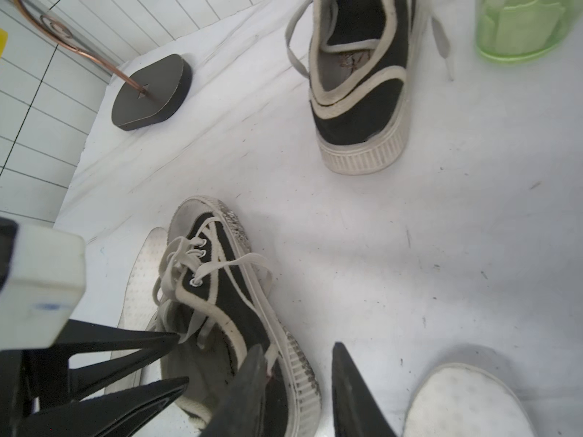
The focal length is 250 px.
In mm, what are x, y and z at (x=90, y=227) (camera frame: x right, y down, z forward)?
(-369, 16, 457)

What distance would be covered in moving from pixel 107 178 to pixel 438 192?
561 mm

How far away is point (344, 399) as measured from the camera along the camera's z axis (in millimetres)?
68

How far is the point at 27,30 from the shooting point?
0.530m

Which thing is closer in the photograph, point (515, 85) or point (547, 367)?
point (547, 367)

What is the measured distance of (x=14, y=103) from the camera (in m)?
0.521

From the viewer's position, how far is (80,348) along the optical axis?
0.143 m

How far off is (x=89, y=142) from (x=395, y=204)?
2.289 ft

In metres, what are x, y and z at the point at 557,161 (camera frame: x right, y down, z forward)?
(0.184, -0.036, 0.166)

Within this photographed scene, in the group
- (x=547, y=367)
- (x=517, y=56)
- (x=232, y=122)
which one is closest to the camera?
(x=547, y=367)

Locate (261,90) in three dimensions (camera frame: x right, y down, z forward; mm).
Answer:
(-41, -164, 336)

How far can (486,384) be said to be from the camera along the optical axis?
15.0 cm

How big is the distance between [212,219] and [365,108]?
0.173 m

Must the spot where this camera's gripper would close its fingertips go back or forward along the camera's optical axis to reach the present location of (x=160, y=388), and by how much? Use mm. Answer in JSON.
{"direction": "forward", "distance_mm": 51}

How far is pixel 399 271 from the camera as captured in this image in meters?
0.193

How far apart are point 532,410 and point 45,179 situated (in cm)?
84.2

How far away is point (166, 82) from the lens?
1.425 ft

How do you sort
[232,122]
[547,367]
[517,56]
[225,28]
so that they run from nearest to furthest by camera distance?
[547,367] < [517,56] < [232,122] < [225,28]

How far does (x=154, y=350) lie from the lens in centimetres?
17.6

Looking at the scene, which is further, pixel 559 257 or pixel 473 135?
pixel 473 135

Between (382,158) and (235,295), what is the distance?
15.6cm

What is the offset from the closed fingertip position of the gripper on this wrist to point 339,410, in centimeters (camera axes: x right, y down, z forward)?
(1.3, 0.6, -1.8)

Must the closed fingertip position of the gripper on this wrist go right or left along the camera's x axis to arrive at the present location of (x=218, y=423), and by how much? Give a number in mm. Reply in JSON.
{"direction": "left", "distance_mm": 20}

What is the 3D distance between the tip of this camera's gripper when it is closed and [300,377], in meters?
0.106

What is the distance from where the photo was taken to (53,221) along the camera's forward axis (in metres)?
0.580

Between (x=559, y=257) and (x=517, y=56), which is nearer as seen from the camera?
(x=559, y=257)

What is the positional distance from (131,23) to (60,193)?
39.7 cm
